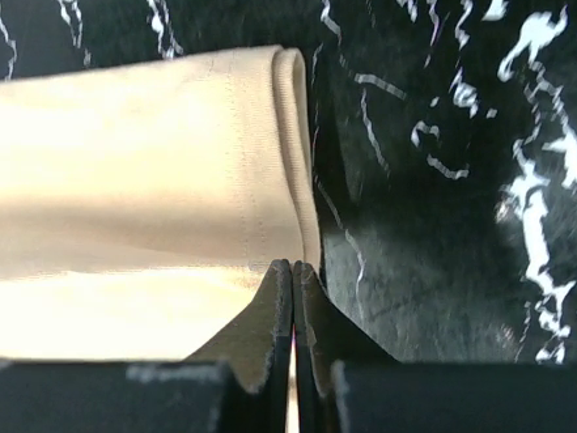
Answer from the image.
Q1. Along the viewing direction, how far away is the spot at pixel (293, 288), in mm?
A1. 122mm.

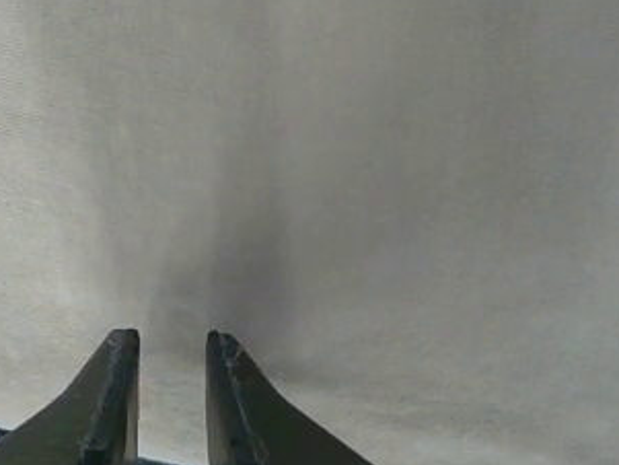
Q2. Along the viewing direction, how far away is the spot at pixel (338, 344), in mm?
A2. 151mm.

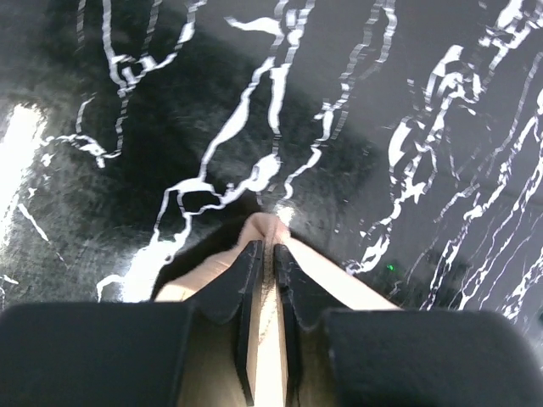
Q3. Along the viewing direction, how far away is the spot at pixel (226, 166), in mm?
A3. 153mm.

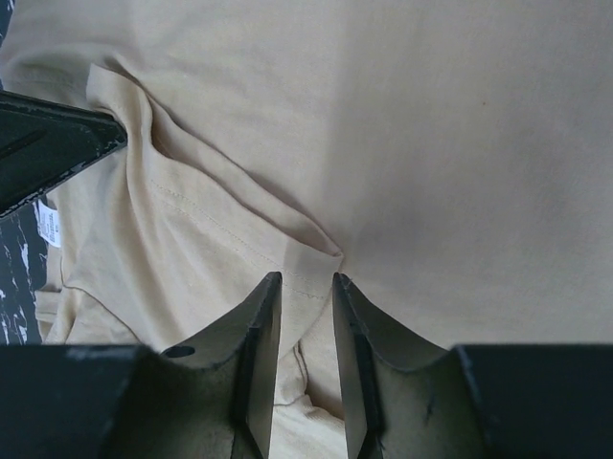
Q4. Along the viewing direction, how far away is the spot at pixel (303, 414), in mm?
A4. 189mm.

